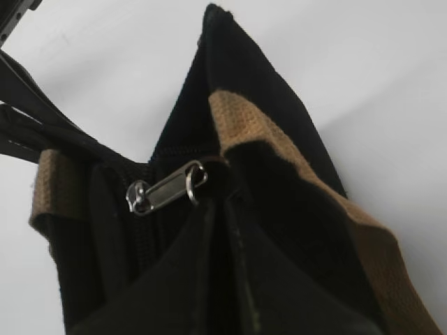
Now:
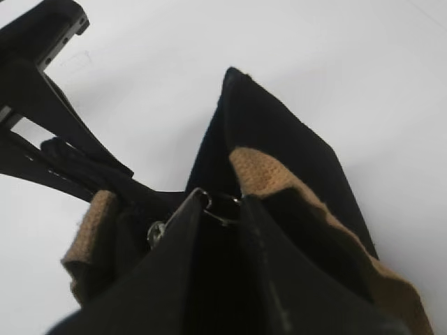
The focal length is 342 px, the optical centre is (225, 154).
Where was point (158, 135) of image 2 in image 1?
[137, 111]
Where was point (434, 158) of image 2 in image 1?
[403, 110]
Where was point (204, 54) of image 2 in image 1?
[178, 26]
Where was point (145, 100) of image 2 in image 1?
[123, 77]
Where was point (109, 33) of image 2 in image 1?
[84, 14]
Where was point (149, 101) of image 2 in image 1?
[127, 78]
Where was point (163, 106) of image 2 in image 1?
[141, 82]
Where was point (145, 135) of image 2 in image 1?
[125, 111]
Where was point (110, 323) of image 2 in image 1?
on the gripper
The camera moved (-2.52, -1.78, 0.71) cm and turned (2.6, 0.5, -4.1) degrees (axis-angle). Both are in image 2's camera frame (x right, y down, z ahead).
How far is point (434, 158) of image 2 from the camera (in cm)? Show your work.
Match in image 1: (403, 110)
Lens distortion: small
Without the rotation = (403, 110) rotated by (-2.6, -0.5, 4.1) degrees = (401, 138)
Shift in x = 401 - 434 = -33 px
Pixels from centre = 401 - 225 = 176 px
Depth = (focal length * move right - pixels from centre * move ahead) / shift = (342 * (-2.52) - 176 * 0.71) / (-33) = (-861.84 - 124.96) / (-33) = -986.8 / (-33) = 29.9 cm
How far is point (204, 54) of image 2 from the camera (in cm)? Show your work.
Match in image 1: (178, 26)
Lens distortion: small
Without the rotation = (178, 26) rotated by (-2.6, -0.5, 4.1) degrees = (184, 40)
Shift in x = 184 - 204 = -20 px
Pixels from centre = 184 - 225 = -41 px
Depth = (focal length * move right - pixels from centre * move ahead) / shift = (342 * (-2.52) - (-41) * 0.71) / (-20) = (-861.84 - (-29.11)) / (-20) = -832.73 / (-20) = 41.6 cm
